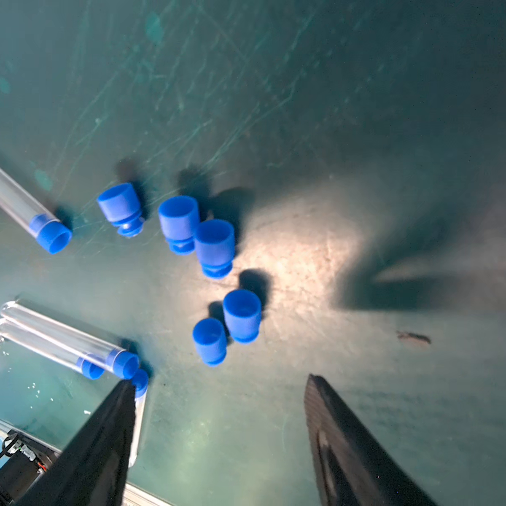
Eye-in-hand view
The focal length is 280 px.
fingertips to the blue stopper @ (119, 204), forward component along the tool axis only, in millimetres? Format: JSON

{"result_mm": 49}

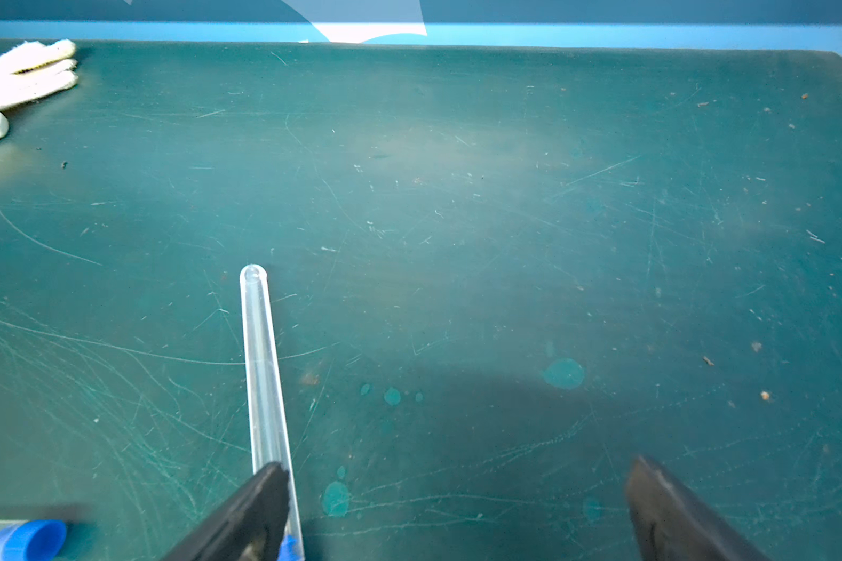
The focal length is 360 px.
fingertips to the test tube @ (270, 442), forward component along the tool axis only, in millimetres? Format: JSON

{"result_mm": 57}

